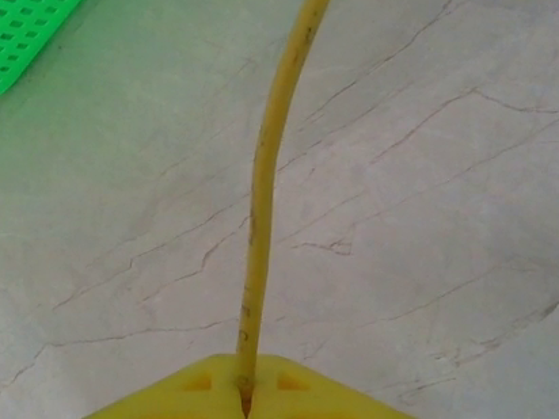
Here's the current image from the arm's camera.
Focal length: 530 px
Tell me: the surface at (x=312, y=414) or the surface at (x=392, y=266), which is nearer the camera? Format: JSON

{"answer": "surface at (x=312, y=414)"}

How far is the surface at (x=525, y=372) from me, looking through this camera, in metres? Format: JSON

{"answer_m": 0.159}

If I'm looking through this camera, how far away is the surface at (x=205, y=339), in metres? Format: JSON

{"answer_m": 0.201}

